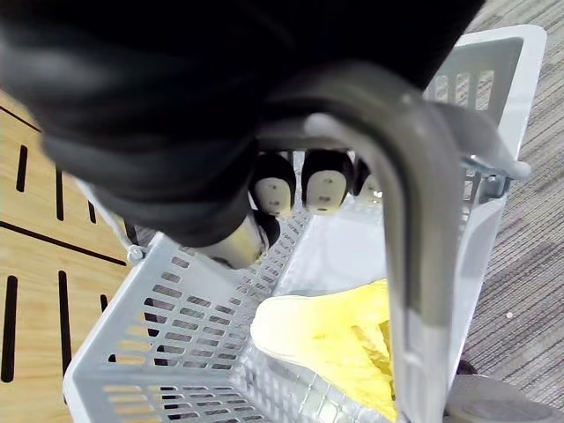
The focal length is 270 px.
Tell me the distance from the viewpoint to the point at 158,217. Use centimetres. Roughly is fine.
Answer:
7
Report the depth value at the point at 242,234. Use centimetres. Roughly is fine.
Answer:
9
farther from camera: the point at 519,46 than the point at 306,404? Yes or no?
Answer:
no
